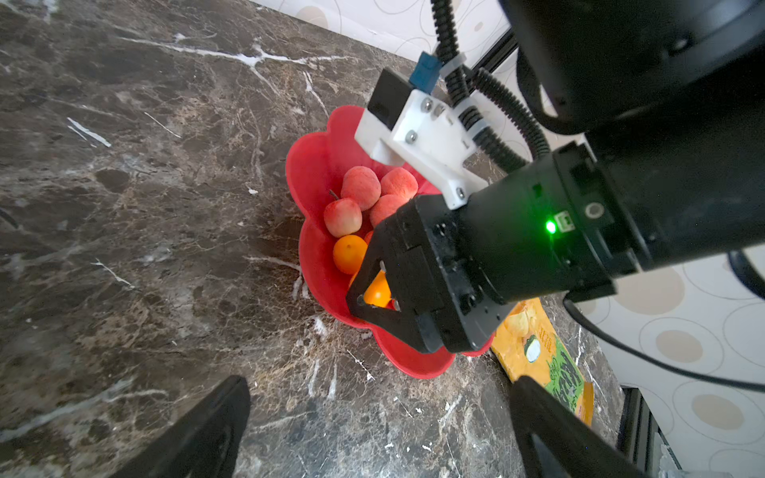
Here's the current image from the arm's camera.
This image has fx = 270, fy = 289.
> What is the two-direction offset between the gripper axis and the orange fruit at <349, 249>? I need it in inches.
left: 1.0in, then down: 0.9in
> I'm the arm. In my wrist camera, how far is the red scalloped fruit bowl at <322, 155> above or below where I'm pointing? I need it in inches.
up: 1.7in
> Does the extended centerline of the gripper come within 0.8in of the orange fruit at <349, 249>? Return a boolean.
false
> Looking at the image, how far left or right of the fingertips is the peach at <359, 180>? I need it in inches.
left: 0.7in
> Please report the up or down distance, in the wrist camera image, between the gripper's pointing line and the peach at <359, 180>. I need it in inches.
up: 0.8in
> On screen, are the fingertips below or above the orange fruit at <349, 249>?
below
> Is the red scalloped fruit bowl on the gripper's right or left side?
left
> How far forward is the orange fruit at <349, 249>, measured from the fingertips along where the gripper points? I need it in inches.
~5.5in
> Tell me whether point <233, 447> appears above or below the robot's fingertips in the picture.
below
